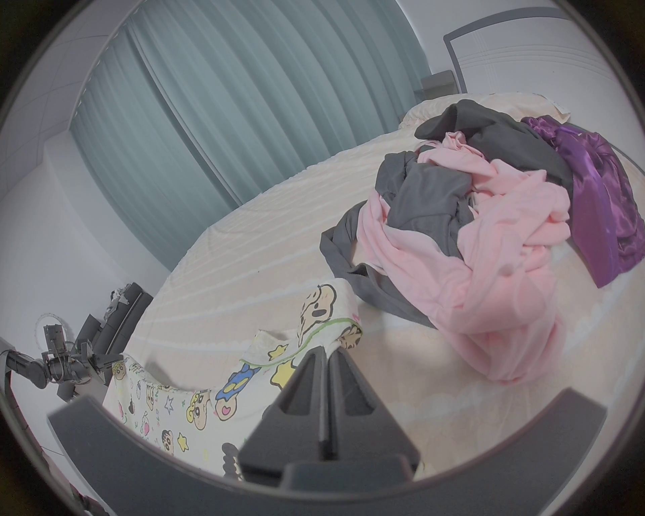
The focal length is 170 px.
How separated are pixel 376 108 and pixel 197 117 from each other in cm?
128.2

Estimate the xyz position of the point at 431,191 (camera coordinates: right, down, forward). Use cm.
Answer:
(9.8, -6.0, 13.5)

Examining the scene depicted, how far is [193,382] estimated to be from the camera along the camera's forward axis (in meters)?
0.188

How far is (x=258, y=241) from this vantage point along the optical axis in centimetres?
43.9

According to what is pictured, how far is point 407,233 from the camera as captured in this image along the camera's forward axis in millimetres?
131

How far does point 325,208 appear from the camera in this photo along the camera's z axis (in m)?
0.385

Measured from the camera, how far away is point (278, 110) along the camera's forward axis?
0.916 meters

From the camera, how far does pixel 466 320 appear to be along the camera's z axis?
79mm

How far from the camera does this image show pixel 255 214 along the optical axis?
67.4 centimetres

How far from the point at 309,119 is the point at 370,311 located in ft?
4.133

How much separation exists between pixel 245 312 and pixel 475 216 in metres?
0.305

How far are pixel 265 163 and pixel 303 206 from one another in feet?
3.120

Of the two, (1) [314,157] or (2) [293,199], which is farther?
(1) [314,157]

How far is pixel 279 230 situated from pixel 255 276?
0.147m

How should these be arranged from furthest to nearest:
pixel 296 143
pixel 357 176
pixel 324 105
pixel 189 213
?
pixel 189 213, pixel 296 143, pixel 324 105, pixel 357 176

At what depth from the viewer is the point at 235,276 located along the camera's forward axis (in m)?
0.354

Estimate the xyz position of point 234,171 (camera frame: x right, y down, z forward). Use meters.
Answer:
(-0.674, -0.666, 1.176)

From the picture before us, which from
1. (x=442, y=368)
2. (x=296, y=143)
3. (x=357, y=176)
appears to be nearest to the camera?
(x=442, y=368)

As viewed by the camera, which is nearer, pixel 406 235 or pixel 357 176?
pixel 406 235

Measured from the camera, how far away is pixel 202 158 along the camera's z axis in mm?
1082

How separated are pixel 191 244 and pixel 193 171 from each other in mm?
809

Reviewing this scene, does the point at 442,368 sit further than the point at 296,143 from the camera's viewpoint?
No

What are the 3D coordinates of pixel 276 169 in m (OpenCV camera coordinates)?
(-0.339, -0.656, 1.179)
